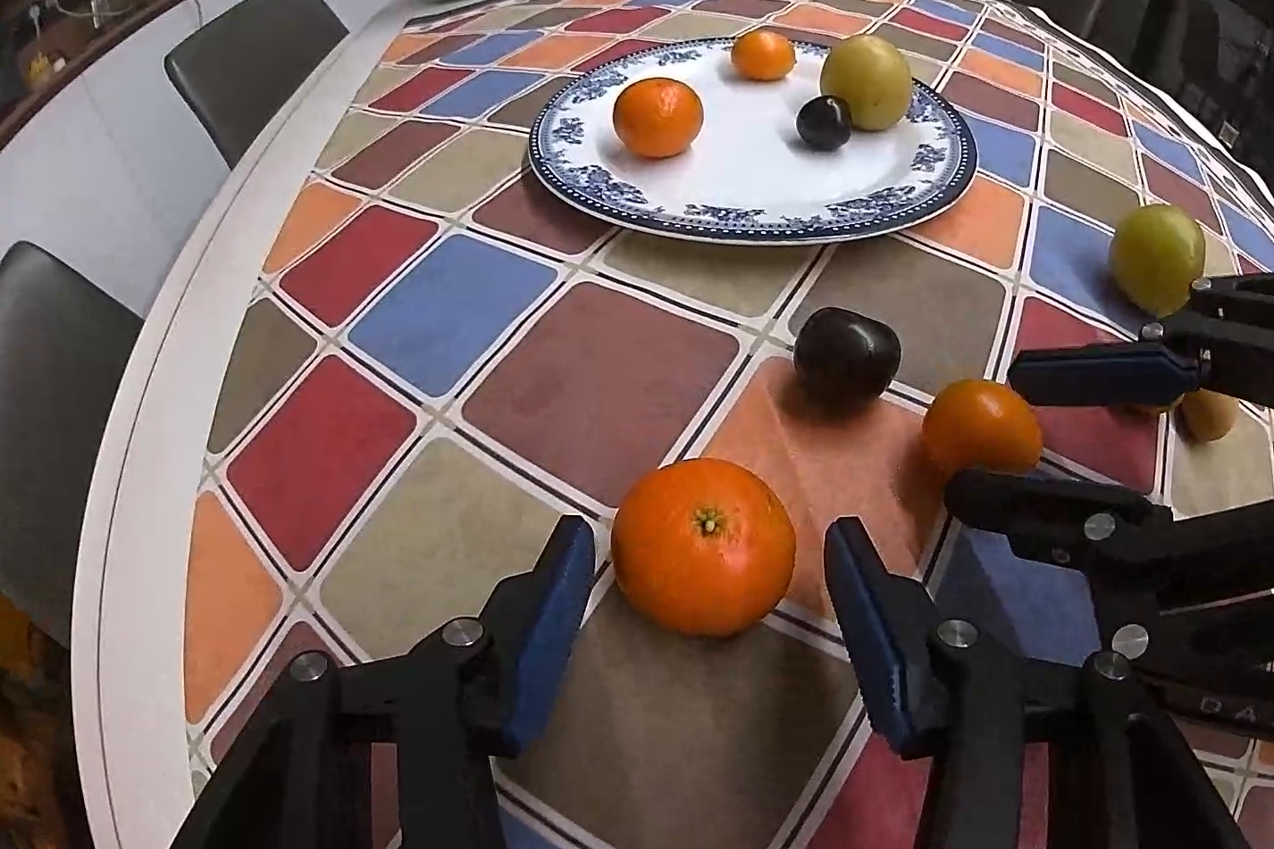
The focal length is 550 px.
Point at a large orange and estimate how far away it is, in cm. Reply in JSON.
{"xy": [702, 538], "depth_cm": 10.6}
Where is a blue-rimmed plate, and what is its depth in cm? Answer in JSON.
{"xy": [747, 184], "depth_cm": 21.8}
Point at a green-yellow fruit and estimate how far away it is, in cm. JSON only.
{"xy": [866, 70], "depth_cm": 22.0}
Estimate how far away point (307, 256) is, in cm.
21.6
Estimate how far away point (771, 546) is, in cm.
11.0
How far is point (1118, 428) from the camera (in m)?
0.152
